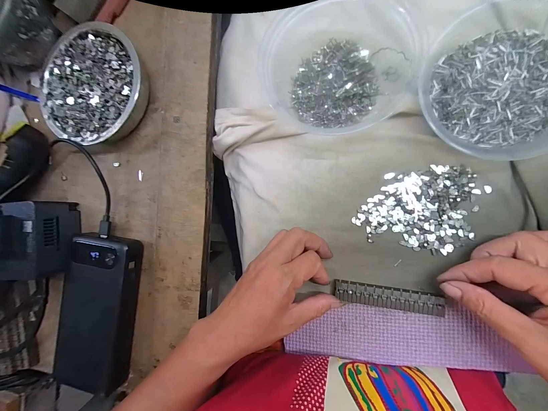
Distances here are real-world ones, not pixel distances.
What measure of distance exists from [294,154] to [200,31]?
6.39 inches

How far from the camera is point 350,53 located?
9.36 inches

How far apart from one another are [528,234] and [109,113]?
38.4 cm

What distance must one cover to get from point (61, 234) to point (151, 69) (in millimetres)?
198

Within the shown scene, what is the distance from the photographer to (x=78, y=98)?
0.778 ft

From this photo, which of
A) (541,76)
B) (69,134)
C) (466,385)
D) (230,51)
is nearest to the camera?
(541,76)

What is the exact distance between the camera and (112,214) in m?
0.25

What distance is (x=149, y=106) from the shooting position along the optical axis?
24.9 centimetres

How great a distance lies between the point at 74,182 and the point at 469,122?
1.339 ft

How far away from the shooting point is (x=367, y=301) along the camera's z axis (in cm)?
22.3

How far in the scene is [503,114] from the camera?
7.57 inches

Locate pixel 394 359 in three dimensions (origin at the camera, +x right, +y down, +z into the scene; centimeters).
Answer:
(11.8, 15.0, 22.6)

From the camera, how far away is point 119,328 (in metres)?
0.23

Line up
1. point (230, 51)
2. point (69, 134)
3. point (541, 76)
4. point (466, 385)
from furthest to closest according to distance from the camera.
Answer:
1. point (230, 51)
2. point (69, 134)
3. point (466, 385)
4. point (541, 76)

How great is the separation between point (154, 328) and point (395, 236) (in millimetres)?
265

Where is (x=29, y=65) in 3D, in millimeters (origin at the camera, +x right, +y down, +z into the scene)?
(-289, -165, 275)

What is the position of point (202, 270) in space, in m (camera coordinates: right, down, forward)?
(-0.074, 0.068, 0.242)

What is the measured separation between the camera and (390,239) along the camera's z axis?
8.98 inches

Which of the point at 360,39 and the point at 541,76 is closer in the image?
the point at 541,76

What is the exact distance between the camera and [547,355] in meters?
0.14

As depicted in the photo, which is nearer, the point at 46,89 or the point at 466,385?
the point at 466,385

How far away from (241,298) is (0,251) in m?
0.22

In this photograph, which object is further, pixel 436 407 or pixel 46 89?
pixel 46 89
